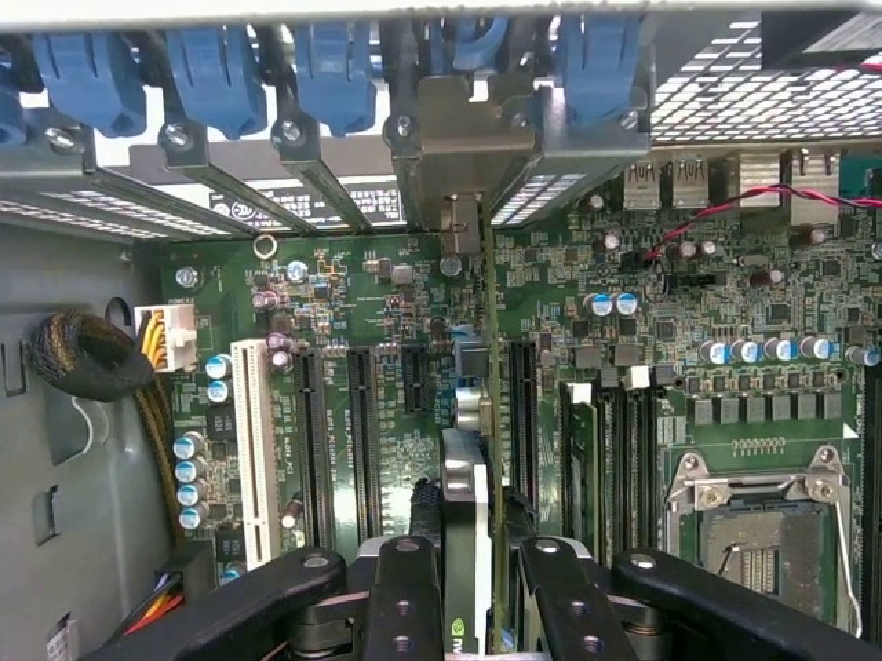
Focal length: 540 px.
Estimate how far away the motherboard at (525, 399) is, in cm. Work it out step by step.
Physical size ~ 27.5 cm
Edges: (171, 377), (863, 421)
Size in the image = sqrt((863 - 171)**2 + (421 - 377)**2) = 693 px
Depth = focal length * physical size / size in the image = 540 * 27.5 / 693 = 21.4 cm
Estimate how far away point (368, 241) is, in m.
0.207
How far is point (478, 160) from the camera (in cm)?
10.3
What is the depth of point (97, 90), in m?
0.084
